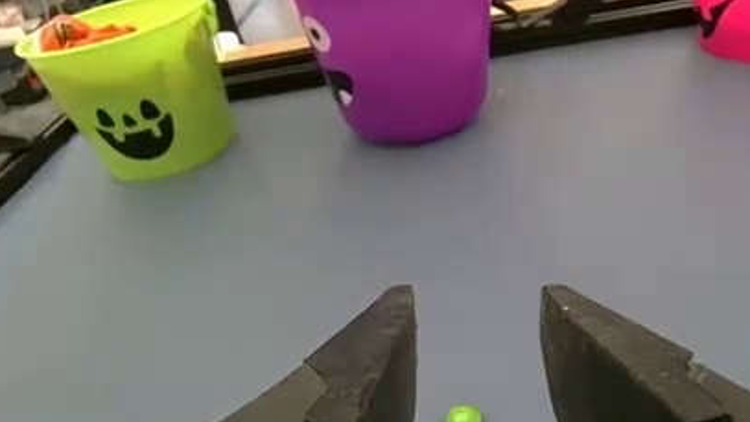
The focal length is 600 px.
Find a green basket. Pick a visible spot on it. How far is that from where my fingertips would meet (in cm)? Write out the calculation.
Where the fingertips would meet: at (479, 324), depth ≈ 11.0 cm
Green basket: at (137, 78), depth ≈ 43.0 cm
Forward = object depth − fingertip depth = 43.0 − 11.0 = 32.0 cm
Right of the fingertips ≈ -21.8 cm
Down from the fingertips ≈ -12.1 cm
Distance = √(forward² + right² + down²) = √(32.0² + (-21.8)² + (-12.1)²) = 40.6 cm
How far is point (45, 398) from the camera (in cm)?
29.9
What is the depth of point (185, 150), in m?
0.478
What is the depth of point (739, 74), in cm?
45.8
